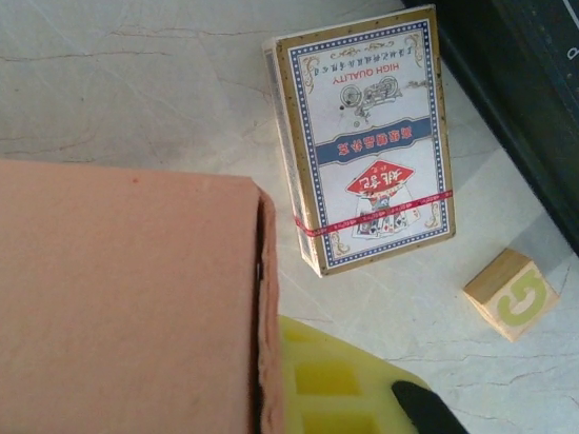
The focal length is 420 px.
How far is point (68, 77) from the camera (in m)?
0.141
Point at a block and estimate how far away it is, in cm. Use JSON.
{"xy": [510, 294], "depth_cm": 18.3}
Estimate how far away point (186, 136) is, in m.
0.153
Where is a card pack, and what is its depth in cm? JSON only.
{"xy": [367, 139], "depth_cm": 14.7}
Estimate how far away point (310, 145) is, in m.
0.143
